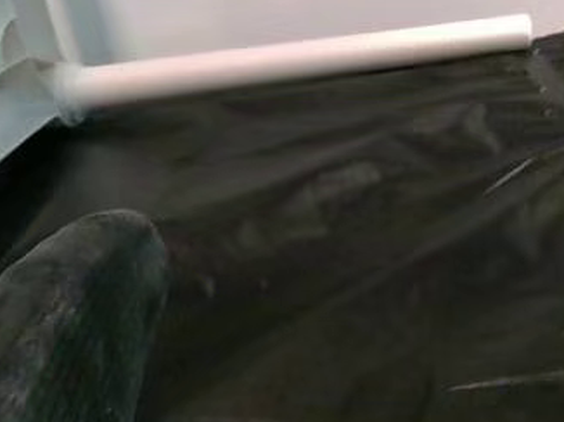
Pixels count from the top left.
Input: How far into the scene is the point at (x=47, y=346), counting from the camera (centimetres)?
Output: about 6.9 centimetres
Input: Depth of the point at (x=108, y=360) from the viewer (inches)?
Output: about 3.1 inches
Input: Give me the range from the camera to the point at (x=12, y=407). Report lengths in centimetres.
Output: about 6.4 centimetres
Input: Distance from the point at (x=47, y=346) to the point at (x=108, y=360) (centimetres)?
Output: about 1.1 centimetres
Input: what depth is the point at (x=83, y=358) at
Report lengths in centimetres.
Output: about 7.4 centimetres
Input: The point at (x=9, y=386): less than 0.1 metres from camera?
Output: yes
